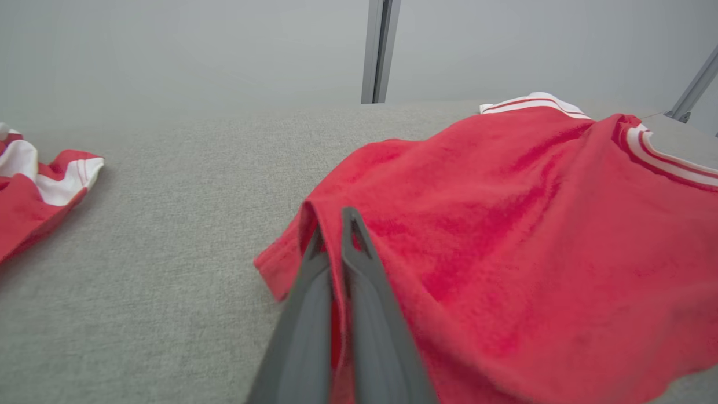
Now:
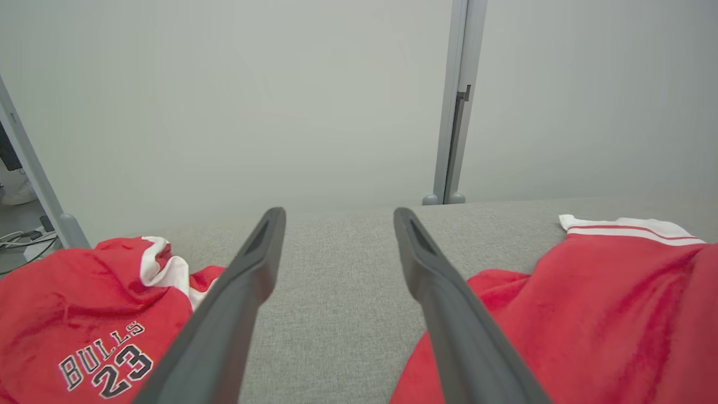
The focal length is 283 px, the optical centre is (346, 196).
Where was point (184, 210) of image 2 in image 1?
[74, 129]
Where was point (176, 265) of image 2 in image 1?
[23, 151]
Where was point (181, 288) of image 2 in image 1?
[27, 174]
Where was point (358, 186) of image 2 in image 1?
[281, 97]
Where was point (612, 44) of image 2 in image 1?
out of view
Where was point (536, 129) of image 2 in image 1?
[464, 38]
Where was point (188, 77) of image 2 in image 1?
out of view
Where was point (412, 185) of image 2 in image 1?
[340, 96]
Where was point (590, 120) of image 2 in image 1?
[515, 31]
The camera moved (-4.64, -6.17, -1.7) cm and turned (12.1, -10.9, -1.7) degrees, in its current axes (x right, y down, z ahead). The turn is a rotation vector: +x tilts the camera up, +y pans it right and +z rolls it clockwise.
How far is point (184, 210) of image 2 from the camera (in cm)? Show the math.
Same point in image 1: (74, 129)
Lens distortion: too large to triangulate
Depth ≈ 73.0 cm
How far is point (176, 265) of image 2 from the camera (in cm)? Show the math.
Same point in image 1: (23, 151)
Lens distortion: too large to triangulate
Depth ≈ 27.7 cm
